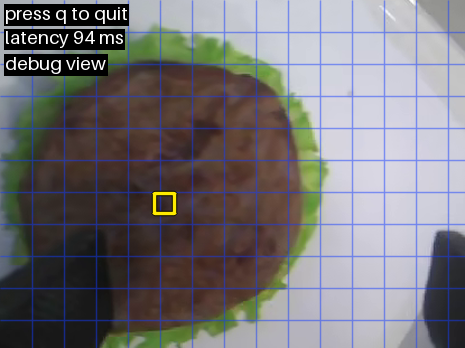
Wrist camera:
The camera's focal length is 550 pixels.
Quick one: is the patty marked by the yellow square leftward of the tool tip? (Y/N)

Y.

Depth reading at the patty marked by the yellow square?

16.2 cm.

